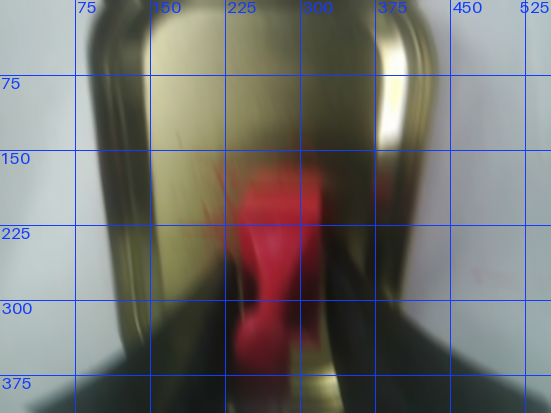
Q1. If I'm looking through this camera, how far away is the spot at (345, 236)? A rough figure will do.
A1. 125 mm.

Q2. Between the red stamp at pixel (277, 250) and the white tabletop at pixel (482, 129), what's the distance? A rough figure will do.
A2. 65 mm.

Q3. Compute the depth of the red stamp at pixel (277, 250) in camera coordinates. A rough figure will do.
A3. 93 mm.

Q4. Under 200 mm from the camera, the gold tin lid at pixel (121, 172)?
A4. Yep.

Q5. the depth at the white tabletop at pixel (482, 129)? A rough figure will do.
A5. 113 mm.

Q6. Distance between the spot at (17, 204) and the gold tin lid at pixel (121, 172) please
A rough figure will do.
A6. 41 mm.

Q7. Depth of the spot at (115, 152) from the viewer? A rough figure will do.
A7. 131 mm.

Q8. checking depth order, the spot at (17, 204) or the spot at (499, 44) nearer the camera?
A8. The spot at (499, 44).

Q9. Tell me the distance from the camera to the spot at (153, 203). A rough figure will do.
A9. 134 mm.

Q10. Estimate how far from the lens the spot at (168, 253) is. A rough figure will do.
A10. 138 mm.

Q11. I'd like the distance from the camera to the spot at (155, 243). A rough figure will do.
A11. 138 mm.

